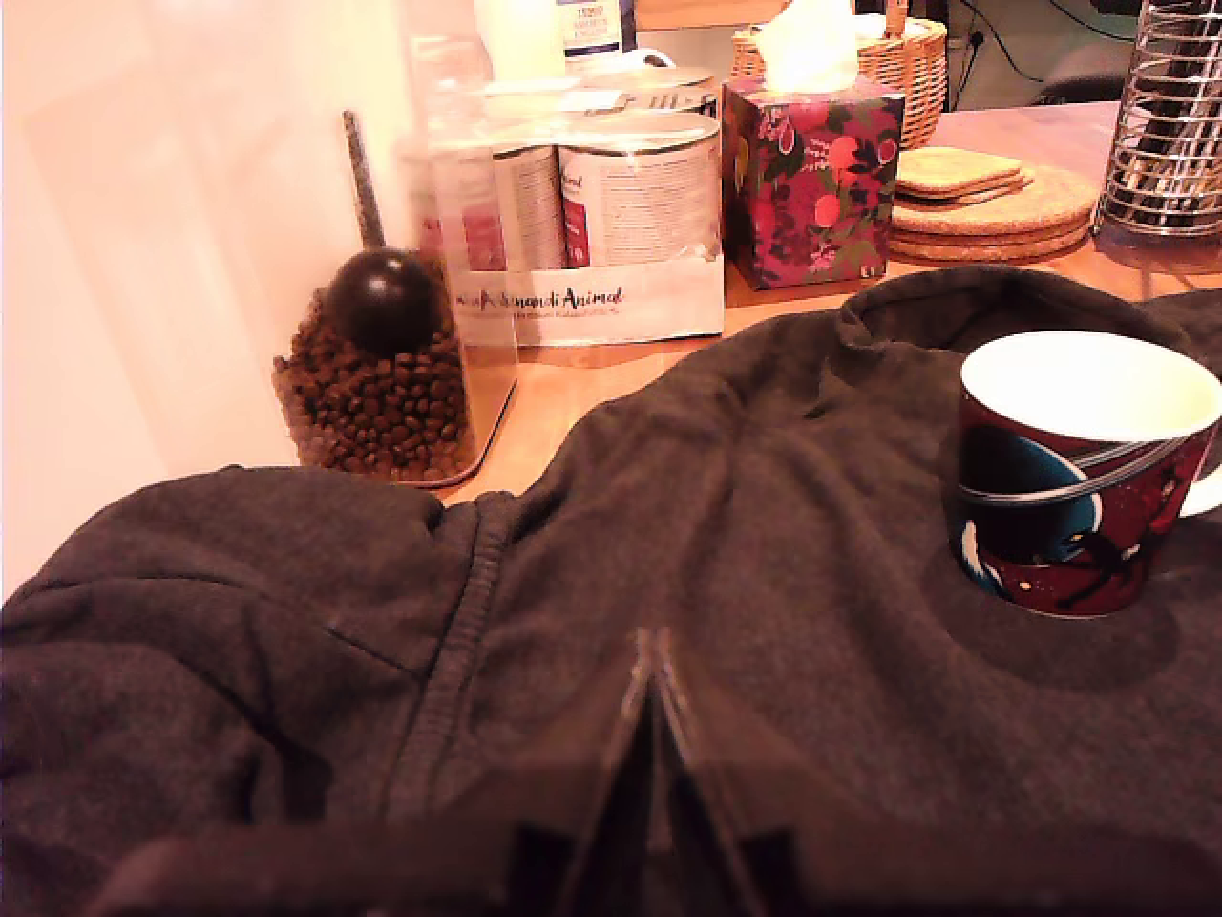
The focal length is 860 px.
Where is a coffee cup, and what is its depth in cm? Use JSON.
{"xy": [1079, 480], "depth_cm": 29.2}
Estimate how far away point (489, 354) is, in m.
0.499
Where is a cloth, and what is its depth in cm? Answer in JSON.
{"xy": [764, 497], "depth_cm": 38.2}
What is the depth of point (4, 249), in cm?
29.9
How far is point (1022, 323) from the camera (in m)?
0.469
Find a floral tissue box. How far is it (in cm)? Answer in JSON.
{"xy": [806, 176], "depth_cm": 61.1}
